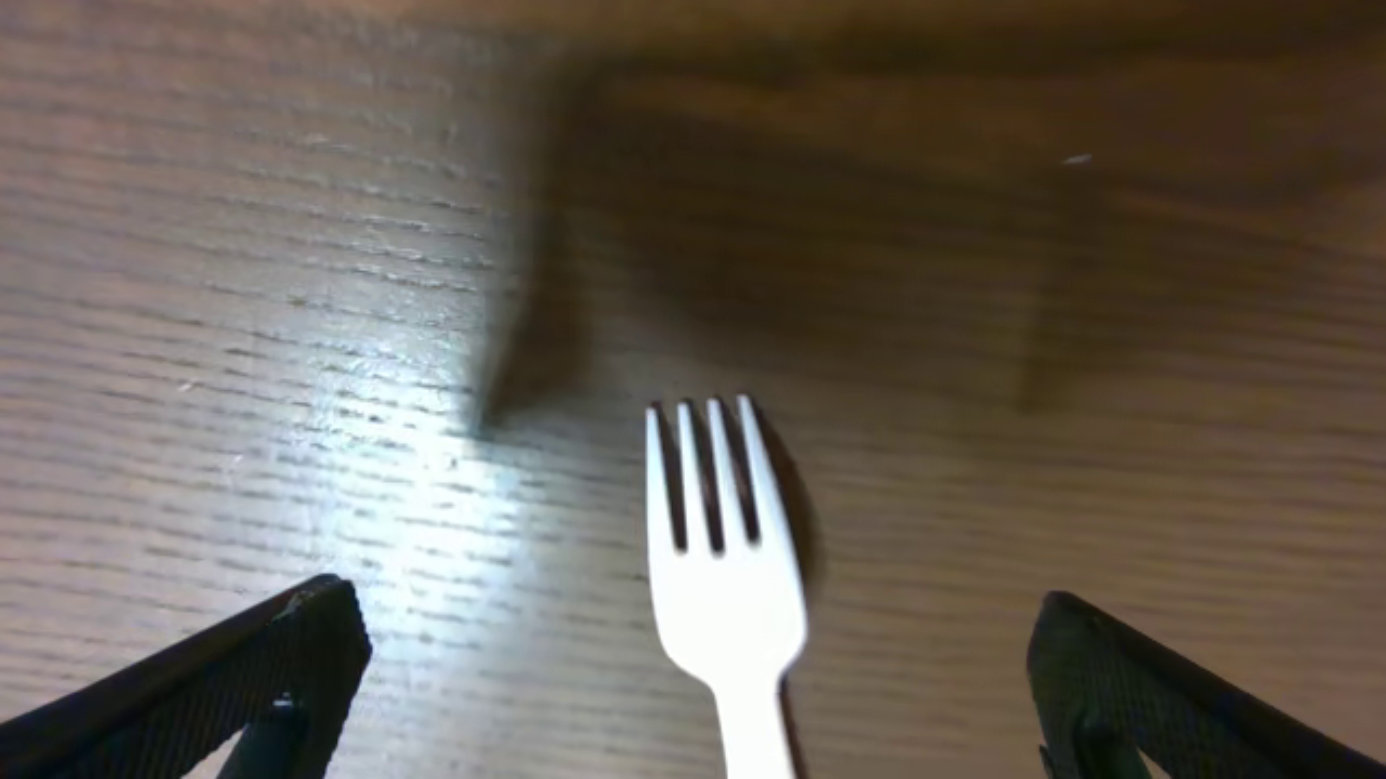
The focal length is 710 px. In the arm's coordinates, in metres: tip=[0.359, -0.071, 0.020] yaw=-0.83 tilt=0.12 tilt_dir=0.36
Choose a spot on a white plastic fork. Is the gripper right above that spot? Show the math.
White plastic fork: at (724, 593)
Going straight down, the gripper lands at: (679, 546)
Error right in the image ≈ 0.008 m
Error up in the image ≈ -0.010 m
Image right, in the arm's axes = (cos(yaw), sin(yaw)) = (cos(-0.83), sin(-0.83)) = (0.675, -0.738)
Image up, in the arm's axes = (-sin(yaw), cos(yaw)) = (0.738, 0.675)
Move = error right × image right + error up × image up = 0.008 × (0.675, -0.738) + (-0.010) × (0.738, 0.675) = (-0.002, -0.013) m
Target = tip + move = (0.359, -0.071) + (-0.002, -0.013) = (0.357, -0.084) m
Length of the move = √((-0.002)² + (-0.013)²) = 0.013 m
Lined up (within 0.02 m)? 0.013 < 0.02, so yes
